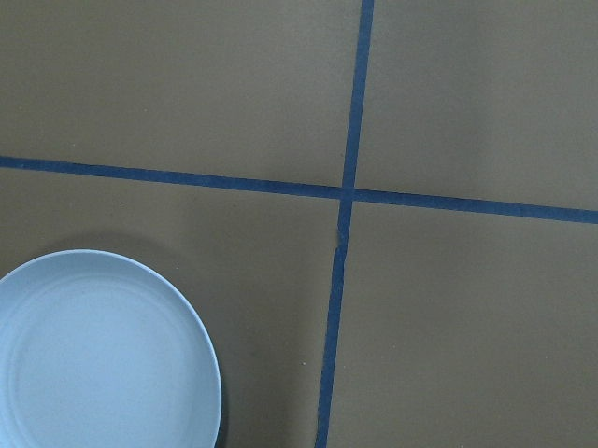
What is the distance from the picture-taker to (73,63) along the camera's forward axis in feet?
1.268

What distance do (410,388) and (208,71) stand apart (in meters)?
0.314

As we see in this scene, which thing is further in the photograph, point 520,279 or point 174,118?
point 174,118

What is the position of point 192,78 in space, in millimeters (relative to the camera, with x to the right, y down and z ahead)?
(-94, -125, 374)

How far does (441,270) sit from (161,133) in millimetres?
263

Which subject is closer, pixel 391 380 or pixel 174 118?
pixel 391 380

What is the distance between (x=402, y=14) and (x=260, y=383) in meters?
0.329

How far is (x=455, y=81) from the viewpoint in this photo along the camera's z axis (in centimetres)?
35.2

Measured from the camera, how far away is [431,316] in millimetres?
347

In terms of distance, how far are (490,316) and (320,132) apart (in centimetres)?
20.3

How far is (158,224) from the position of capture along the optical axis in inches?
14.69

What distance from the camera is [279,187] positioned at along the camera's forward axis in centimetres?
36.3

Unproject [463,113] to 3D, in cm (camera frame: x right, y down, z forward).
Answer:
(13.3, -8.9, 35.1)

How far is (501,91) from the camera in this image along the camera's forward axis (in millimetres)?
348

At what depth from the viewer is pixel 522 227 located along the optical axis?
343mm

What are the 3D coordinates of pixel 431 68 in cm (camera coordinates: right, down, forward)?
(10.8, -12.7, 35.5)

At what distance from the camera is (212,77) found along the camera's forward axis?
0.373m

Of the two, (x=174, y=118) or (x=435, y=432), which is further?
(x=174, y=118)

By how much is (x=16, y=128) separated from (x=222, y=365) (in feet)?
0.927

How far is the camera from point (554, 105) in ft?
1.129

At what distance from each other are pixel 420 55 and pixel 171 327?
30.6 centimetres
